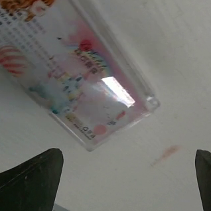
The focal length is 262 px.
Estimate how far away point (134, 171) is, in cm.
23.0
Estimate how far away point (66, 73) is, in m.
0.160
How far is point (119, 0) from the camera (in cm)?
14.4
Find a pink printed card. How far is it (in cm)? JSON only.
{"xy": [56, 62], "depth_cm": 15.4}
